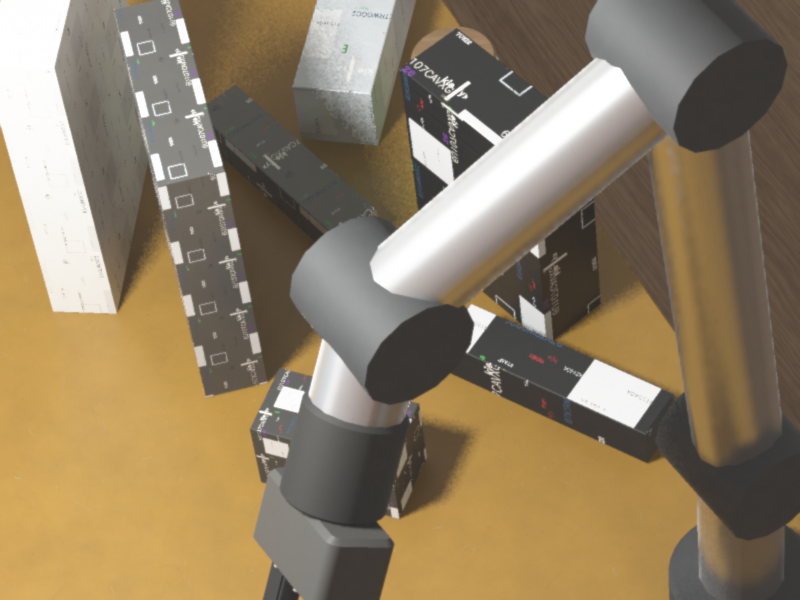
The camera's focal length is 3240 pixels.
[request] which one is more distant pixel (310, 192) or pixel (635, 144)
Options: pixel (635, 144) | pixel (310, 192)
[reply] pixel (310, 192)
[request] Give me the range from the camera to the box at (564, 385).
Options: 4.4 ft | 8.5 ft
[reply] 8.5 ft
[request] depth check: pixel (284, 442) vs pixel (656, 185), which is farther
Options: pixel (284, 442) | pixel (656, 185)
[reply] pixel (284, 442)
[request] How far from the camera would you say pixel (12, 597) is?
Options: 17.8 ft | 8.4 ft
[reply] 8.4 ft
